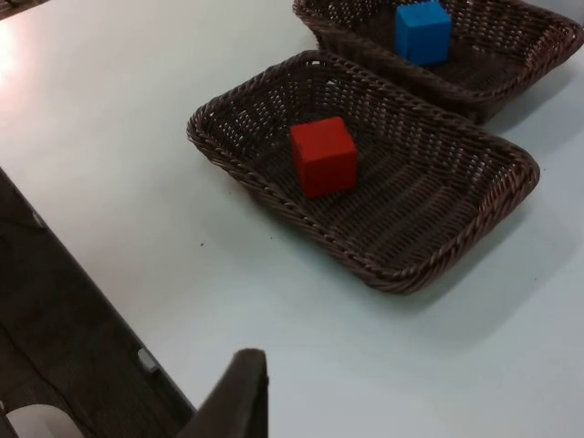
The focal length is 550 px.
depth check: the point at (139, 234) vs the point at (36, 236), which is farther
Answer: The point at (36, 236) sits farther back.
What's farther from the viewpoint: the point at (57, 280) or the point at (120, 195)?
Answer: Farther: the point at (57, 280)
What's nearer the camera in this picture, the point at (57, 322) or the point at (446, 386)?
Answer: That would be the point at (446, 386).
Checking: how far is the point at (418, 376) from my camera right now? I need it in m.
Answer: 0.420 meters or so.
